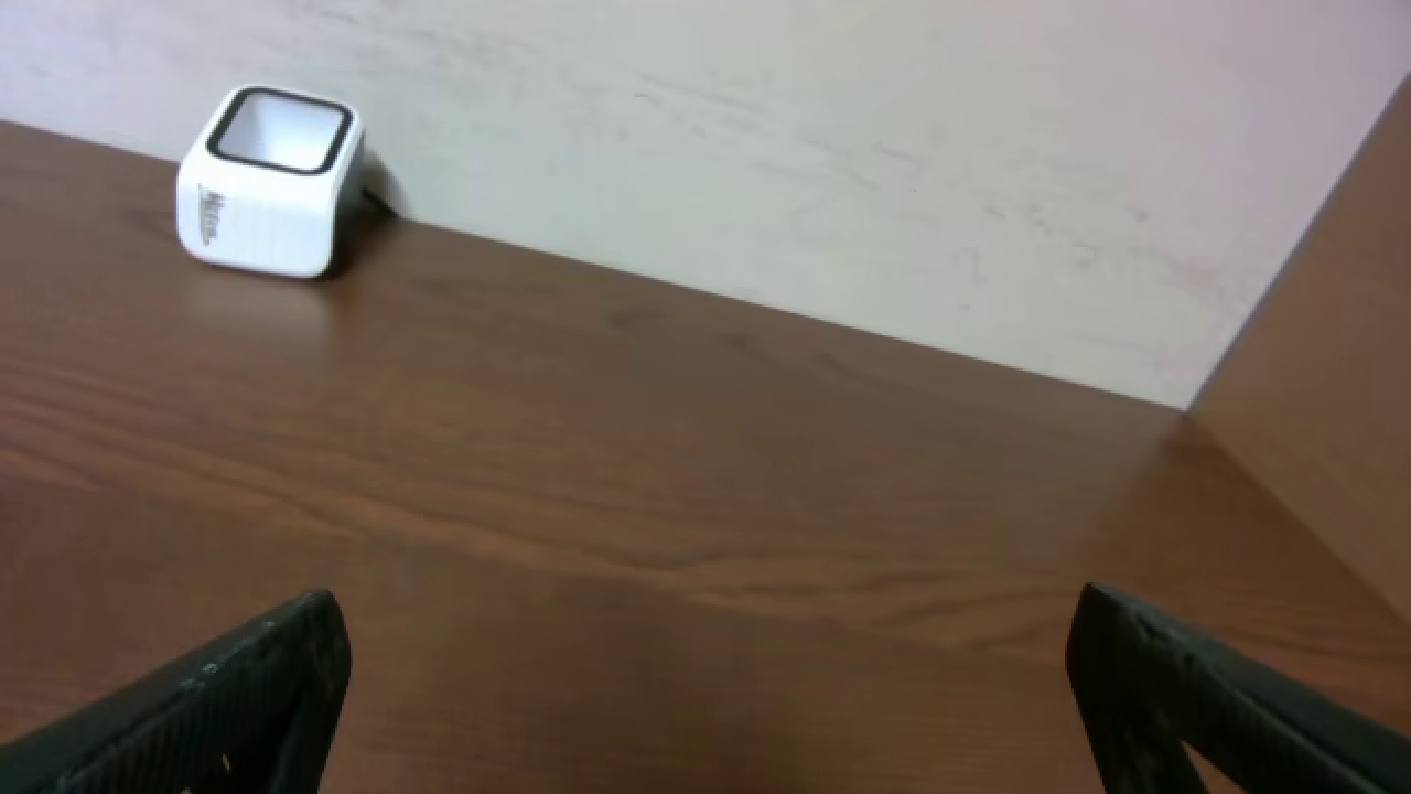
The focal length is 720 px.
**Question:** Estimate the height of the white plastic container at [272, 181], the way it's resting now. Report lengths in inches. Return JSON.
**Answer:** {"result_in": 3.4}

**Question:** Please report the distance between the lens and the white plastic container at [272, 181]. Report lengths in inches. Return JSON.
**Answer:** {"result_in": 16.9}

